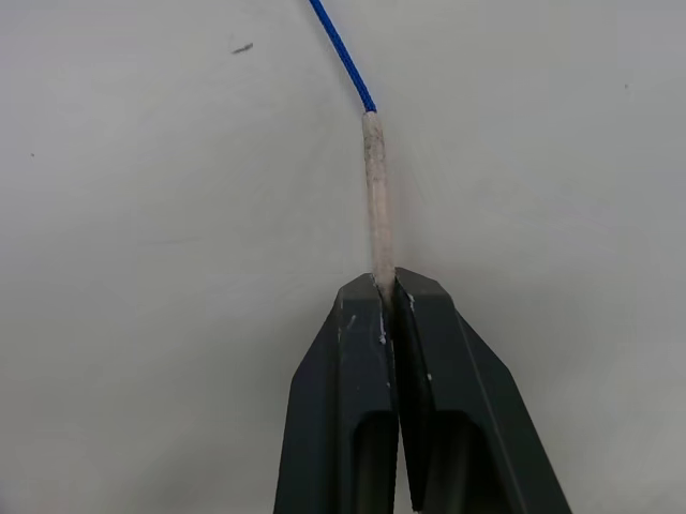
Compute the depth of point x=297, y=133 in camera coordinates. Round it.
Approx. 11 cm

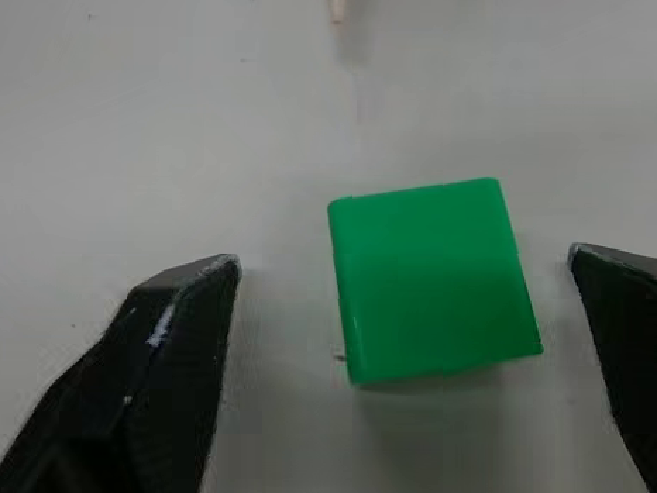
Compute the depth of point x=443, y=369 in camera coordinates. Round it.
Approx. 8 cm

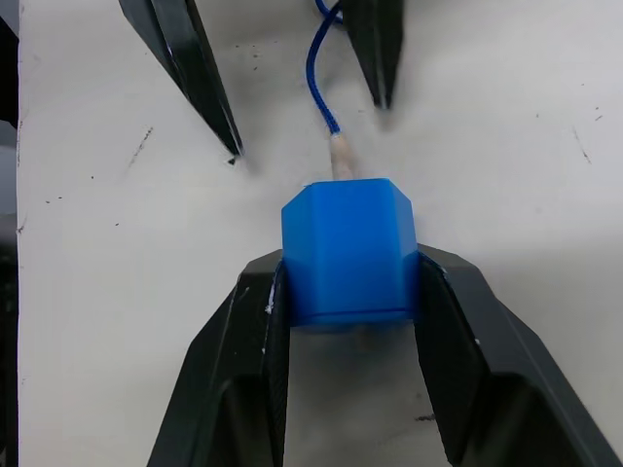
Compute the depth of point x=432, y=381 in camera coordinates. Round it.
Approx. 8 cm

